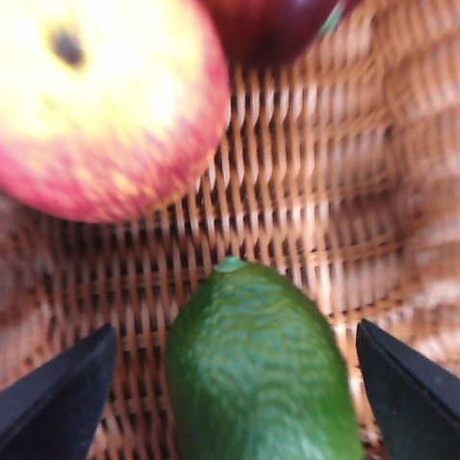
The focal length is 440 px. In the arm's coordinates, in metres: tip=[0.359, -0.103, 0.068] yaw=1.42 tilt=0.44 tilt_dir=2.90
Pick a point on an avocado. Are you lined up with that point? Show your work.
Avocado: at (255, 374)
Going straight down, the gripper lands at: (241, 334)
Offset right in the image ≈ 0.002 m
Offset up in the image ≈ -0.008 m
Image right, in the arm's axes = (cos(yaw), sin(yaw)) = (cos(1.42), sin(1.42)) = (0.150, 0.989)
Image up, in the arm's axes = (-sin(yaw), cos(yaw)) = (-0.989, 0.150)
Move = offset right · image right + offset up · image up = 0.002 · (0.150, 0.989) + (-0.008) · (-0.989, 0.150) = (0.008, 0.001) m
Target = tip + move = (0.359, -0.103) + (0.008, 0.001) = (0.367, -0.102) m
Distance to move = √(0.008² + 0.001²) = 0.008 m
Lined up (within 0.02 m)? 0.008 < 0.02, so yes
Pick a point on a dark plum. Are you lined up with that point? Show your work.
Dark plum: at (269, 21)
Going straight down, the gripper lands at: (241, 334)
Offset right in the image ≈ 0.007 m
Offset up in the image ≈ 0.087 m
Image right, in the arm's axes = (cos(yaw), sin(yaw)) = (cos(1.42), sin(1.42)) = (0.150, 0.989)
Image up, in the arm's axes = (-sin(yaw), cos(yaw)) = (-0.989, 0.150)
Move = offset right · image right + offset up · image up = 0.007 · (0.150, 0.989) + 0.087 · (-0.989, 0.150) = (-0.085, 0.020) m
Target = tip + move = (0.359, -0.103) + (-0.085, 0.020) = (0.274, -0.083) m
Distance to move = √((-0.085)² + 0.020²) = 0.087 m
Lined up (within 0.02 m)? 0.087 ≥ 0.02, so no
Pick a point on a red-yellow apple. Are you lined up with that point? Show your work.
Red-yellow apple: at (78, 105)
Going straight down, the gripper lands at: (241, 334)
Offset right in the image ≈ -0.037 m
Offset up in the image ≈ 0.055 m
Image right, in the arm's axes = (cos(yaw), sin(yaw)) = (cos(1.42), sin(1.42)) = (0.150, 0.989)
Image up, in the arm's axes = (-sin(yaw), cos(yaw)) = (-0.989, 0.150)
Move = offset right · image right + offset up · image up = -0.037 · (0.150, 0.989) + 0.055 · (-0.989, 0.150) = (-0.060, -0.028) m
Target = tip + move = (0.359, -0.103) + (-0.060, -0.028) = (0.299, -0.131) m
Distance to move = √((-0.060)² + (-0.028)²) = 0.066 m
Lined up (within 0.02 m)? 0.066 ≥ 0.02, so no
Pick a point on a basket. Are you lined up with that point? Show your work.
Basket: at (327, 219)
Going straight down, the gripper lands at: (241, 334)
Offset right in the image ≈ 0.034 m
Offset up in the image ≈ 0.037 m
Image right, in the arm's axes = (cos(yaw), sin(yaw)) = (cos(1.42), sin(1.42)) = (0.150, 0.989)
Image up, in the arm's axes = (-sin(yaw), cos(yaw)) = (-0.989, 0.150)
Move = offset right · image right + offset up · image up = 0.034 · (0.150, 0.989) + 0.037 · (-0.989, 0.150) = (-0.031, 0.039) m
Target = tip + move = (0.359, -0.103) + (-0.031, 0.039) = (0.328, -0.064) m
Distance to move = √((-0.031)² + 0.039²) = 0.050 m
Lined up (within 0.02 m)? 0.050 ≥ 0.02, so no
